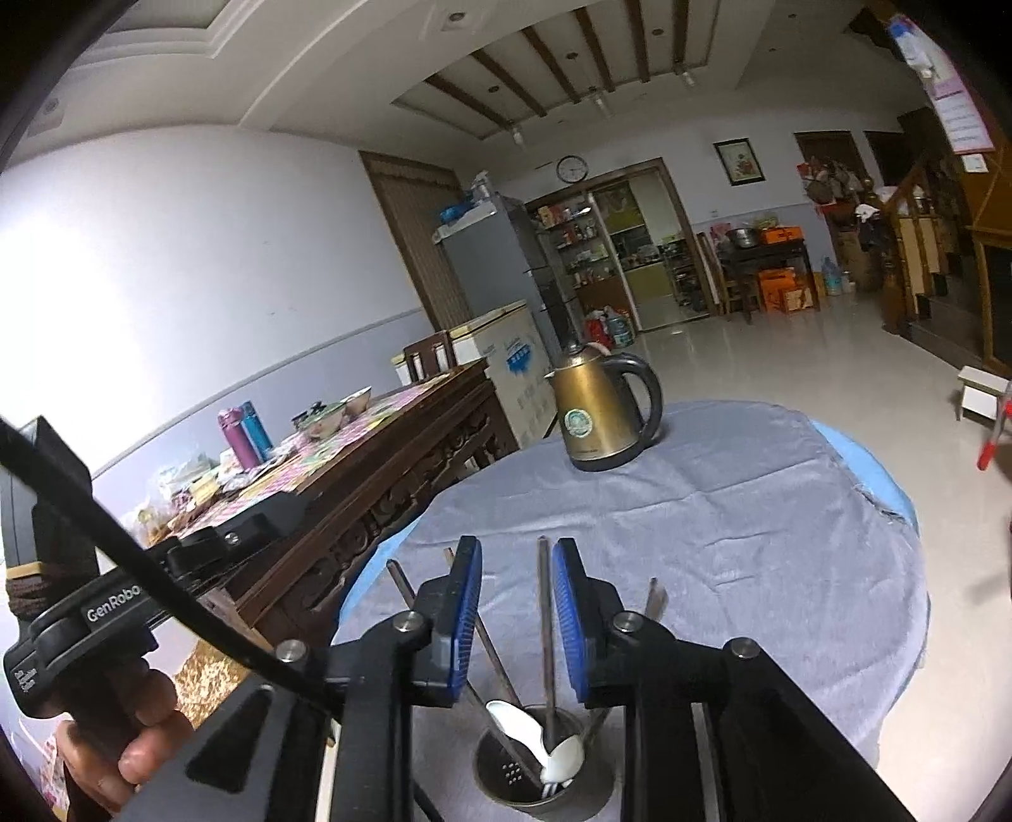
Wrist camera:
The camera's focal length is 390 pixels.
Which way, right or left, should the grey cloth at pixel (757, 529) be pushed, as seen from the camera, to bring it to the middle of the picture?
left
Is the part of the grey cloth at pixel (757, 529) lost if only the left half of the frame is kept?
yes
